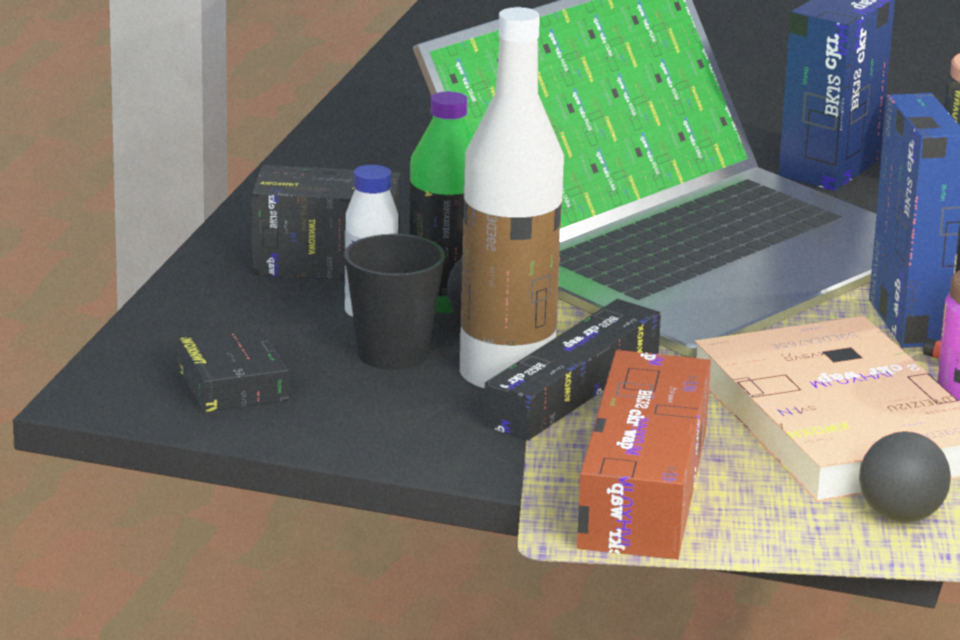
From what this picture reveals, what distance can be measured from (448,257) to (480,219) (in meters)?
0.164

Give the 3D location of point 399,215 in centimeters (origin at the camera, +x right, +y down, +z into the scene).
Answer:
(-6.9, -9.0, 264.4)

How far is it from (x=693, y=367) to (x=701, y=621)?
1052 mm

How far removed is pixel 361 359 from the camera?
2.471m

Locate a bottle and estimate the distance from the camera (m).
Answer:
(511, 215), 2.364 m

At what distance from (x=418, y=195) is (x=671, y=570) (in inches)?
40.48

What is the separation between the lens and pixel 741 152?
2818 millimetres

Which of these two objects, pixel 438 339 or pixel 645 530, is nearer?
pixel 645 530

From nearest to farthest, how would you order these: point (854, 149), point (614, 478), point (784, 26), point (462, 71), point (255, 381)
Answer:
point (614, 478) → point (255, 381) → point (462, 71) → point (854, 149) → point (784, 26)

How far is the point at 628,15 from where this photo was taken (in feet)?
9.102

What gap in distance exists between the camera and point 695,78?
2806mm

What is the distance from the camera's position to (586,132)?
2.710 meters

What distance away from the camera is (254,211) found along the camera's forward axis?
2588 mm

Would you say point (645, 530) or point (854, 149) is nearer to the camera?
point (645, 530)

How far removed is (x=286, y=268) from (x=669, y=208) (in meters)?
0.359

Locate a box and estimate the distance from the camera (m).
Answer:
(916, 218), 2.468 m

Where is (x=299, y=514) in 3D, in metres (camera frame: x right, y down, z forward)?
(-0.207, 0.223, 3.532)

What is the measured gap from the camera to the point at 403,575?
3.415 metres

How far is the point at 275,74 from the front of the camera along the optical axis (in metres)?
4.784
